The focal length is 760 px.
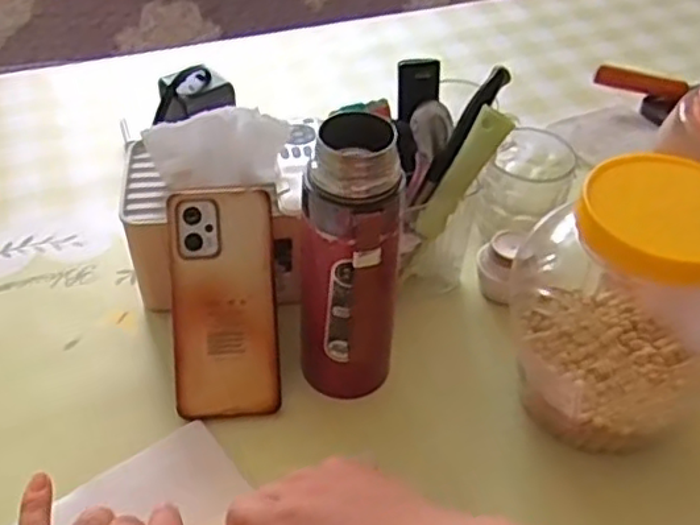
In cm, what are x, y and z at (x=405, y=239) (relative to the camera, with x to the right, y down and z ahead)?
(4.4, -1.8, 60.2)

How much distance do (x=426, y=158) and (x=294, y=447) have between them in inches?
9.74

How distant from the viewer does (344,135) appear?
43.8 cm

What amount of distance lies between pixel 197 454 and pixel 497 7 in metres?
0.74

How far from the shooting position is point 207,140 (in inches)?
23.09

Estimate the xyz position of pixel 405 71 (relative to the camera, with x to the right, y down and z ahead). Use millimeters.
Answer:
(44, -152, 606)

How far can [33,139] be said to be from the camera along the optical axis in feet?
2.66

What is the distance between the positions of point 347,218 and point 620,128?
48.0 cm

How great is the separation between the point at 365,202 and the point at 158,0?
1.01 meters

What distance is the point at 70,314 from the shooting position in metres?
0.62

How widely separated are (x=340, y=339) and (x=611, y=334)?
0.20 meters

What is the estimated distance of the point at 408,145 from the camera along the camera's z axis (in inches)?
23.03

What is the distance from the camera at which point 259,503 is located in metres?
0.40

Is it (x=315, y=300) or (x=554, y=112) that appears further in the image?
(x=554, y=112)

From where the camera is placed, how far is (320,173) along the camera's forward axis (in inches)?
17.39

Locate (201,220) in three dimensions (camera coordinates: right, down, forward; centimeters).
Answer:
(-10.8, -3.0, 54.4)

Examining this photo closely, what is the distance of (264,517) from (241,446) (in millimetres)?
159

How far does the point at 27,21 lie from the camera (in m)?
1.25

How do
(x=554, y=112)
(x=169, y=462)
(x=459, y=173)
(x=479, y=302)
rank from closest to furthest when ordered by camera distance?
(x=169, y=462) < (x=459, y=173) < (x=479, y=302) < (x=554, y=112)

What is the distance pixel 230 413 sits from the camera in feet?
1.79

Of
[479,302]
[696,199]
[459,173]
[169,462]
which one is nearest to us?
[696,199]

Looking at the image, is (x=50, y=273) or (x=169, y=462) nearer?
(x=169, y=462)
